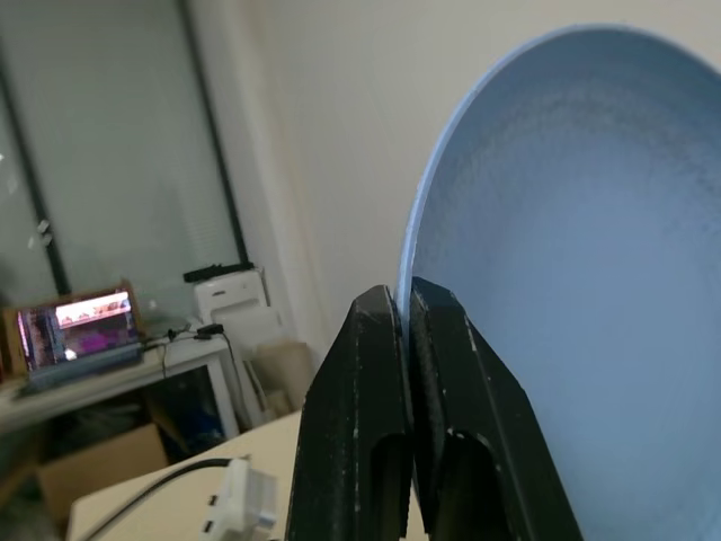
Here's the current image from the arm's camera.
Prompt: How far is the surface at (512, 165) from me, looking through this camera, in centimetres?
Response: 12.9

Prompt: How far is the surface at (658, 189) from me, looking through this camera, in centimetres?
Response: 15.5

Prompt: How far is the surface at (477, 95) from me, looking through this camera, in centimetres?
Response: 11.0

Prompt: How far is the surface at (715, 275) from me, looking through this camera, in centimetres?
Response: 15.4

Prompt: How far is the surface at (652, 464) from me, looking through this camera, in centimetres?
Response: 13.5

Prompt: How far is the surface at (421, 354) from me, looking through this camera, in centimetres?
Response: 7.3

